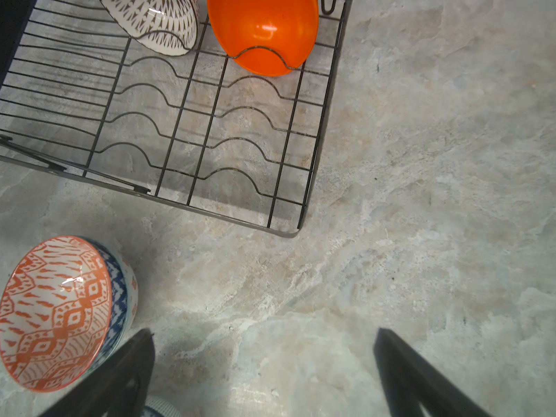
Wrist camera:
1. Which would the camera see as farther away: pixel <373, 66> or pixel <181, 371>?
pixel <373, 66>
2. depth from camera for pixel <120, 62>
Answer in centimeters. Digits only.
30.4
3. Estimate the extra distance from the camera to pixel <1, 279> compared with pixel <13, 309>. Answer in centimeters. Digits only.
5.9
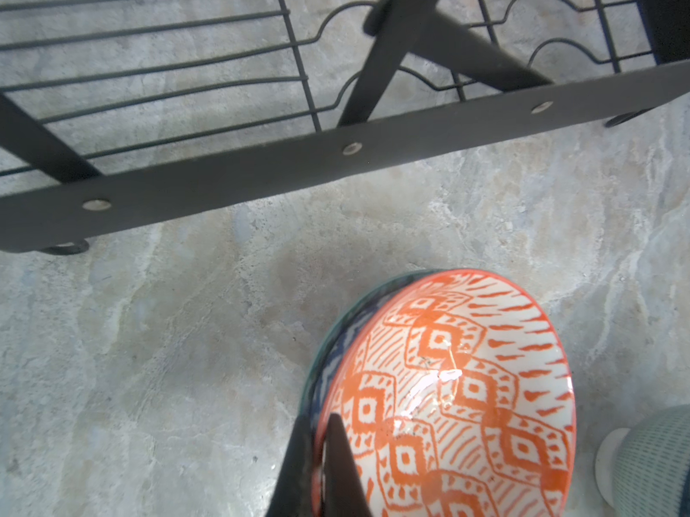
4. Which would the camera see as farther away: pixel <314, 405> or pixel <603, 257>?
pixel <603, 257>
5. depth from camera for pixel <89, 65>
Answer in centimeters. Digits only.
13.9
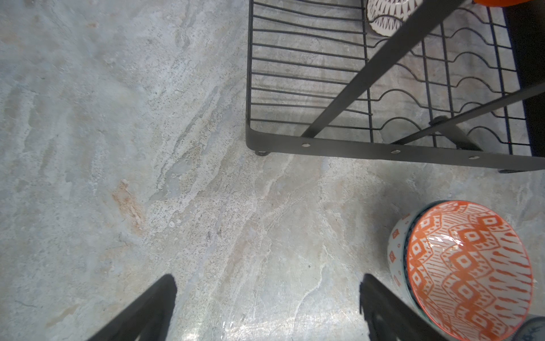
6. Which would the camera see as farther away: pixel <471, 196> or pixel <201, 54>?
pixel <471, 196>
7. depth from camera for pixel <245, 283>
Answer in centimeters. Digits only.
20.8
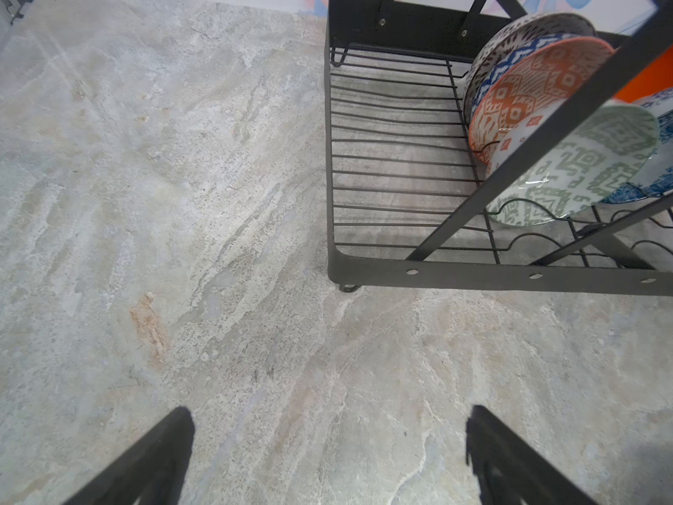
8. Which would the camera see as farther away: pixel <343, 118> or pixel <300, 324>?
pixel <343, 118>
9. depth from camera for pixel <253, 111>
Answer in centimeters. Digits only.
30.5
